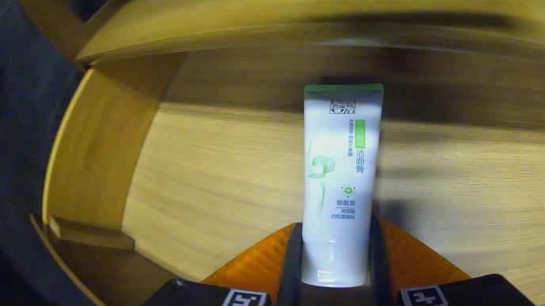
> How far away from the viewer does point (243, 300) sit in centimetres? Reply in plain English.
Along the camera's viewing axis, point (243, 300) is 7.7 centimeters out.
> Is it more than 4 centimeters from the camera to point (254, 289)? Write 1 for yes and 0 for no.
1
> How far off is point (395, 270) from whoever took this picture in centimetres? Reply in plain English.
Looking through the camera, point (395, 270) is about 8.8 centimeters away.
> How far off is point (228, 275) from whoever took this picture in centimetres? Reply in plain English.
The image puts point (228, 275) at a depth of 10.1 centimeters.
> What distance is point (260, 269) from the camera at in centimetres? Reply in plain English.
Seen from the camera, point (260, 269) lies at a depth of 10.6 centimeters.
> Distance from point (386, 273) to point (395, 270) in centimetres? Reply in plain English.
Point (386, 273) lies at a distance from point (395, 270) of about 0.4 centimeters.
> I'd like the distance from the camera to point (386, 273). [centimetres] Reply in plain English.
The depth of point (386, 273) is 8.7 centimeters.
